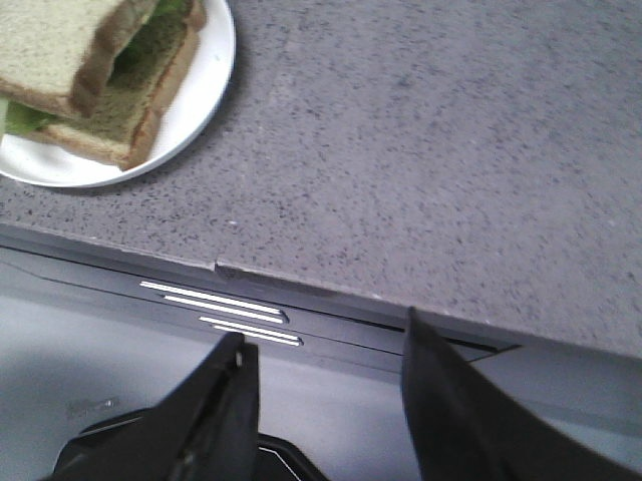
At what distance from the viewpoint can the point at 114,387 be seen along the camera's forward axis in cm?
116.3

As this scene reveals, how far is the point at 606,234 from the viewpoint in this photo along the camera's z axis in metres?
0.28

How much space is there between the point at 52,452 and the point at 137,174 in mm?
1095

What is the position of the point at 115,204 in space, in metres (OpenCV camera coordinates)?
(-0.123, -0.015, 0.302)

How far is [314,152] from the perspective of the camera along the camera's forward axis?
30.9cm

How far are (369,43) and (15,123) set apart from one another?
22.4 cm

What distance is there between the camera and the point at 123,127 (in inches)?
11.62

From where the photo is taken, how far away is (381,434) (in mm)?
1071

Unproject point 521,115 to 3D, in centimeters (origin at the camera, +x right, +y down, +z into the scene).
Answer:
(12.8, -7.1, 31.2)

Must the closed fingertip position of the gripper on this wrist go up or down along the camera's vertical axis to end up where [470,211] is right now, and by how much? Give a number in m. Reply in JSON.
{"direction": "up", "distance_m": 0.042}

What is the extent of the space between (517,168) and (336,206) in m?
0.11

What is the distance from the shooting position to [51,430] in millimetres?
1136

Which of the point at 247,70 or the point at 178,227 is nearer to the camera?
the point at 178,227

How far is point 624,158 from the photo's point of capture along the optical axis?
0.30m

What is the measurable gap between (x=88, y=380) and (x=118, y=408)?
10.1 cm

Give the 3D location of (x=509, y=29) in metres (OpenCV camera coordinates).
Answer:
(0.128, -0.134, 0.334)

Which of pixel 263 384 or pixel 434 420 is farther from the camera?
pixel 263 384

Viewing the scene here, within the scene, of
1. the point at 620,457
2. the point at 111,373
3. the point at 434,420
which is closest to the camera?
the point at 434,420

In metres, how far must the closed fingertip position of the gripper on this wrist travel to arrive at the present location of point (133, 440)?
0.05

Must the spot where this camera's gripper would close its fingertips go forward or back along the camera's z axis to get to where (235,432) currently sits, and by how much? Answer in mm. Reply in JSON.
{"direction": "back", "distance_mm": 23}

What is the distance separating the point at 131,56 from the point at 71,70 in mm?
67

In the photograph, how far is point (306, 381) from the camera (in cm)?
111.3

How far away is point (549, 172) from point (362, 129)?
11.5cm

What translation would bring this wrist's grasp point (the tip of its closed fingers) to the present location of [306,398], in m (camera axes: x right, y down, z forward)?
(-0.028, 0.345, 0.986)

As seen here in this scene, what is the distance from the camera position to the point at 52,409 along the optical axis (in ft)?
3.78

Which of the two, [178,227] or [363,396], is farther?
[363,396]

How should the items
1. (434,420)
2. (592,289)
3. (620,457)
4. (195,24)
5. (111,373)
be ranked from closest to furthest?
(434,420) → (592,289) → (195,24) → (620,457) → (111,373)
